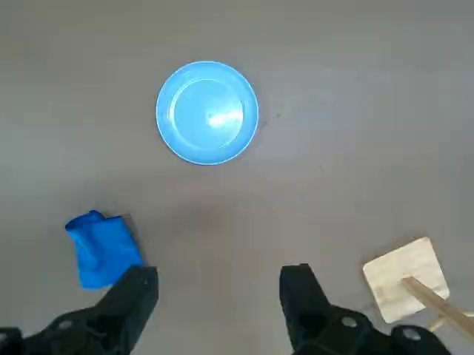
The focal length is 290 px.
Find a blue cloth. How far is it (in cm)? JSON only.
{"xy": [106, 247], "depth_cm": 58.5}
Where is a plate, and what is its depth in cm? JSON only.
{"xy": [206, 103], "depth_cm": 56.5}
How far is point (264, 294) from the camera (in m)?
0.635
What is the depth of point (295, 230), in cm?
61.5
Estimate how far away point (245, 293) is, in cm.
63.3
